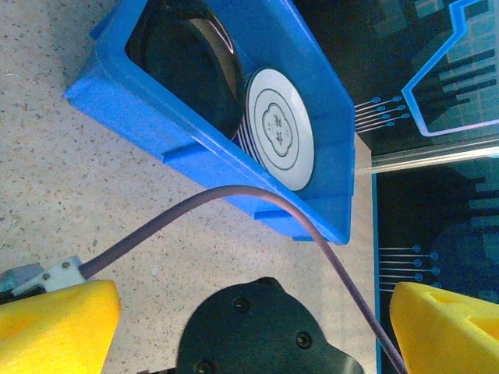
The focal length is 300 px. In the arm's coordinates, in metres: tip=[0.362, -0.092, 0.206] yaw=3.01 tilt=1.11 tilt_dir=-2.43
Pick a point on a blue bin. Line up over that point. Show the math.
Blue bin: at (156, 125)
Spot straight below the gripper: (30, 278)
Offset right in the picture ≈ 0.044 m
Offset up in the picture ≈ 0.113 m
Picture right, in the arm's axes = (cos(yaw), sin(yaw)) = (cos(3.01), sin(3.01)) = (-0.991, 0.131)
Picture up, in the arm's axes = (-sin(yaw), cos(yaw)) = (-0.131, -0.991)
Move = offset right × picture right + offset up × picture up = 0.044 × (-0.991, 0.131) + 0.113 × (-0.131, -0.991) = (-0.058, -0.106) m
New position = tip + move = (0.362, -0.092) + (-0.058, -0.106) = (0.304, -0.198) m
Distance to move = √((-0.058)² + (-0.106)²) = 0.121 m
Lined up before moving (within 0.02 m)? 0.121 ≥ 0.02, so no
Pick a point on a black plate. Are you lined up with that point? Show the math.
Black plate: at (187, 70)
Spot straight below the gripper: (30, 278)
Offset right in the picture ≈ 0.089 m
Offset up in the picture ≈ 0.197 m
Picture right, in the arm's axes = (cos(yaw), sin(yaw)) = (cos(3.01), sin(3.01)) = (-0.991, 0.131)
Picture up, in the arm's axes = (-sin(yaw), cos(yaw)) = (-0.131, -0.991)
Move = offset right × picture right + offset up × picture up = 0.089 × (-0.991, 0.131) + 0.197 × (-0.131, -0.991) = (-0.114, -0.184) m
New position = tip + move = (0.362, -0.092) + (-0.114, -0.184) = (0.248, -0.276) m
Distance to move = √((-0.114)² + (-0.184)²) = 0.216 m
Lined up (within 0.02 m)? 0.216 ≥ 0.02, so no
